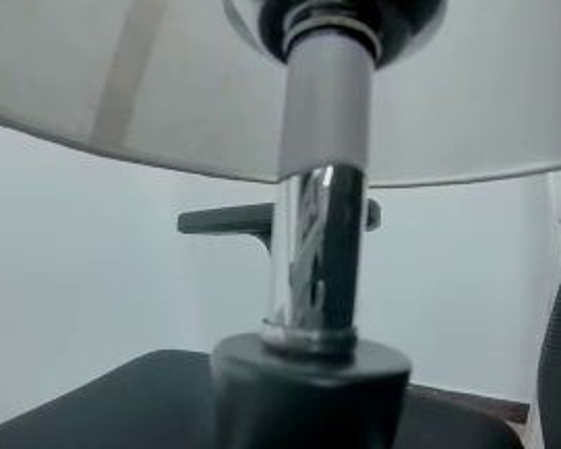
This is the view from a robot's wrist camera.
farther target (the point at <226, 280>, the chrome stem at pixel <321, 216>): The point at <226, 280>.
the point at <116, 414> depth value: 23.1 cm.
the point at <261, 195> distance from lens: 115.9 cm.
the point at <520, 286> range from camera: 76.8 cm.
foreground pick, the point at <125, 172> vs the point at <44, 232>: The point at <44, 232>.
dist the point at <125, 172> to the point at <116, 414>: 84.8 cm.
